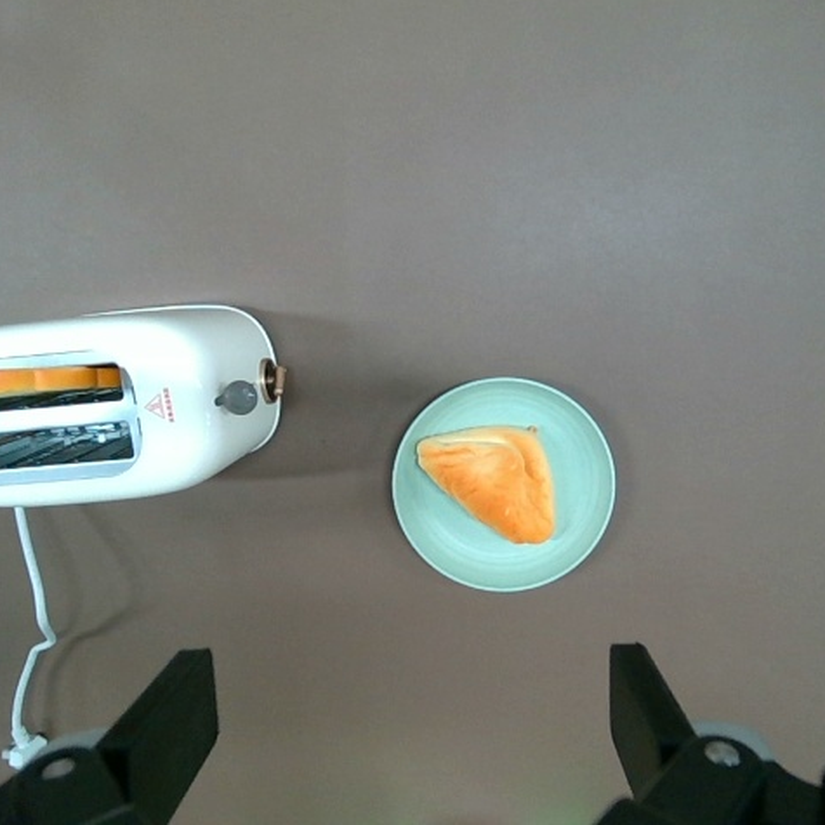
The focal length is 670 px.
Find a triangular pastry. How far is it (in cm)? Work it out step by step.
Position in the image: (494, 481)
Edge pixels: (438, 486), (553, 486)
Size in pixels = 553 − 438 = 115 px
Actual size ≈ 10.3 cm
Depth = focal length × actual size ÷ size in pixels = 670 × 10.3 ÷ 115 = 60.0 cm
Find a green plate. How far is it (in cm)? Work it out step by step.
Position in the image: (419, 511)
Edge pixels: (391, 484), (615, 484)
Size in pixels = 615 − 391 = 224 px
Actual size ≈ 20.3 cm
Depth = focal length × actual size ÷ size in pixels = 670 × 20.3 ÷ 224 = 60.7 cm
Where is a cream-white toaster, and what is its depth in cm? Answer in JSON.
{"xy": [183, 445], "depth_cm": 46.2}
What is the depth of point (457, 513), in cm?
62.6
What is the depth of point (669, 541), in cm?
63.0
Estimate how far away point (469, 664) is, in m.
0.659
